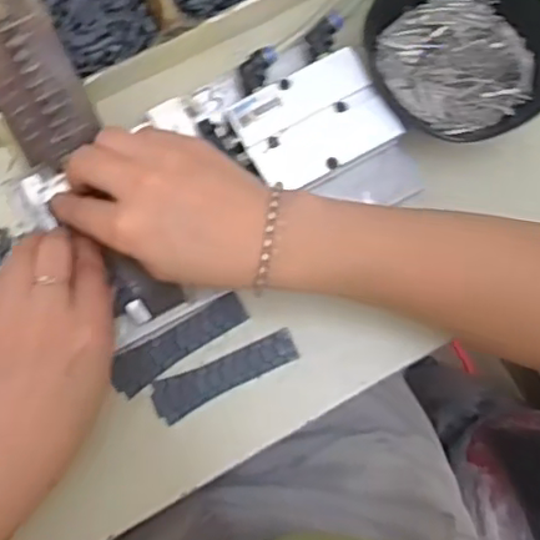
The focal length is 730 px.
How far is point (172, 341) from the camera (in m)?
0.420
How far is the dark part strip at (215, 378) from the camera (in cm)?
41.7
